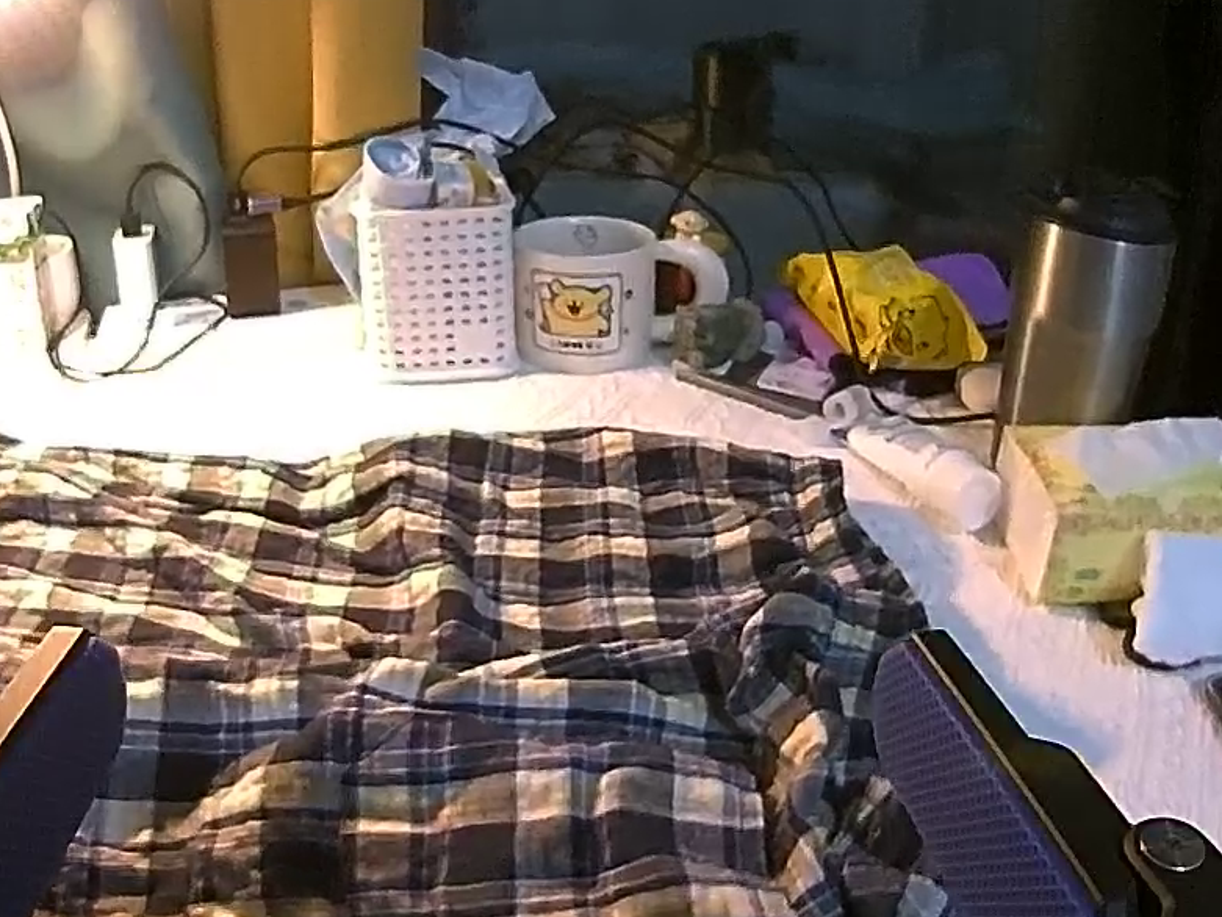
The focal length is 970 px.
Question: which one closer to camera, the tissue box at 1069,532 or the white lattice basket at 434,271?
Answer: tissue box

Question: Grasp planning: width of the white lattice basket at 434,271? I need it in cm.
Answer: 9

